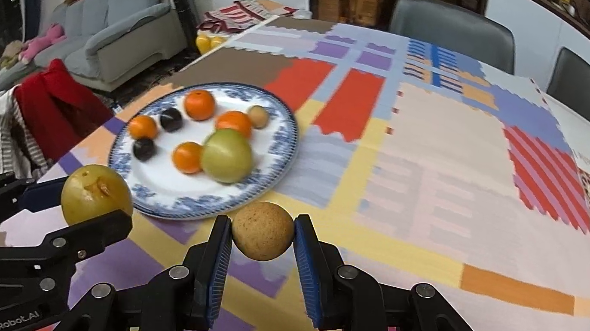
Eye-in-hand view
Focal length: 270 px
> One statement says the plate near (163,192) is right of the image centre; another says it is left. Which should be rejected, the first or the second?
the first
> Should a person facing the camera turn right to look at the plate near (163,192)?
yes
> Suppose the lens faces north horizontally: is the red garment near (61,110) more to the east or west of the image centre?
west
